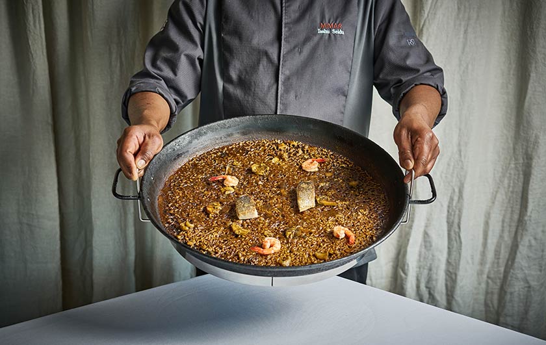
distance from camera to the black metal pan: 1.36m
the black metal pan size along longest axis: 0.54m
